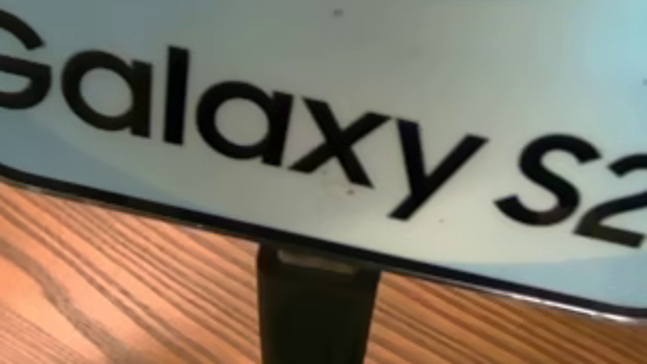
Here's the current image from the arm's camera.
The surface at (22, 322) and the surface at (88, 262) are 6.3 cm apart.
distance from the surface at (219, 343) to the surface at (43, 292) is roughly 12.3 cm
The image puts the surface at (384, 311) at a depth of 34.2 cm.
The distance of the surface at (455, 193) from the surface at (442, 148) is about 0.4 cm.
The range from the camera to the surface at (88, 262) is 40.7 cm.
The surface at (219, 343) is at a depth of 37.4 cm.
